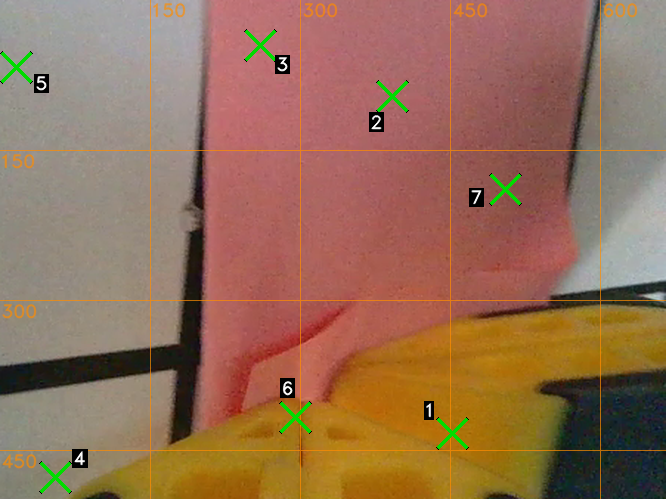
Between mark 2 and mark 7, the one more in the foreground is mark 2.
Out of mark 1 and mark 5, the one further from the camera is mark 1.
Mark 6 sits 0.085m from the camera.
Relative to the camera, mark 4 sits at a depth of 0.077m.
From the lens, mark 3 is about 0.083m away.
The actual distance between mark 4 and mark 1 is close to 0.056m.
